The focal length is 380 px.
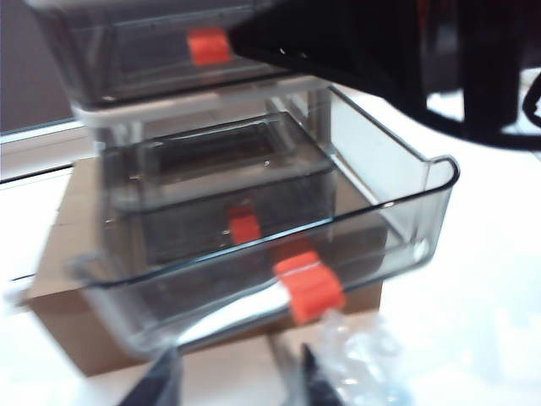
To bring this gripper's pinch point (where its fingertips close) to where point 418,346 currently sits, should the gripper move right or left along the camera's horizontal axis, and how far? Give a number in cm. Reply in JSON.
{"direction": "right", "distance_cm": 11.5}

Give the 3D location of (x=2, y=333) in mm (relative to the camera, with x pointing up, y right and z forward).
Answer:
(-111, -234, 327)

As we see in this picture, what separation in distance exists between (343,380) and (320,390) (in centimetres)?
21.5

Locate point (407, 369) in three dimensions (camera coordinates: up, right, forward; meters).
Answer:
(-0.118, 0.092, 0.275)

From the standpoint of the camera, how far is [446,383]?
0.869 feet

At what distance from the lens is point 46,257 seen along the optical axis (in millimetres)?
262

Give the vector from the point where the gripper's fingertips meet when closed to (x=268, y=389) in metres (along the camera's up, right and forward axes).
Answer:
(-0.093, 0.003, 0.176)

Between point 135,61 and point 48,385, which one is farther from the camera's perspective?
point 48,385

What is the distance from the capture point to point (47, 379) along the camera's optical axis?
0.954 feet

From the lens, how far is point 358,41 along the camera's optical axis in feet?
0.467

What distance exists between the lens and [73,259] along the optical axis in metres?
0.256

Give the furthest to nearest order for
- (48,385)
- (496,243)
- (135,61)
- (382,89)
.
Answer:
(496,243) > (48,385) > (135,61) > (382,89)

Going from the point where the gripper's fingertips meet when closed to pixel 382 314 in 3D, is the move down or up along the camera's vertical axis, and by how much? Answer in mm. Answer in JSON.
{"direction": "down", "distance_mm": 52}

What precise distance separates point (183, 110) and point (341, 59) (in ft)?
0.259

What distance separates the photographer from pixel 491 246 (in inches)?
14.40

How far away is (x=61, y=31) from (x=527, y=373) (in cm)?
34.0

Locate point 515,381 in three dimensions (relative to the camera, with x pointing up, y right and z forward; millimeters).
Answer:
(-121, 162, 262)

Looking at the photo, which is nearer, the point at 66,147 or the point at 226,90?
the point at 226,90

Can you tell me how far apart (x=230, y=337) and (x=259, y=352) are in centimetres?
2.6

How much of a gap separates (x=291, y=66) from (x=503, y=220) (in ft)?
1.089

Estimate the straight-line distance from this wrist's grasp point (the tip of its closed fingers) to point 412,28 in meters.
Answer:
0.103

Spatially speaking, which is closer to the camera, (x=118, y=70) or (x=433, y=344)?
(x=118, y=70)

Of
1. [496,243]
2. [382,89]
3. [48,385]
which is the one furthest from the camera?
[496,243]

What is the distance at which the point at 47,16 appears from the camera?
0.156 meters

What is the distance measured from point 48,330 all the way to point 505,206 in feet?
1.419

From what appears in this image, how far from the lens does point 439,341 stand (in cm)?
29.0

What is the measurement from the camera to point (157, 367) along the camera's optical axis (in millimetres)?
85
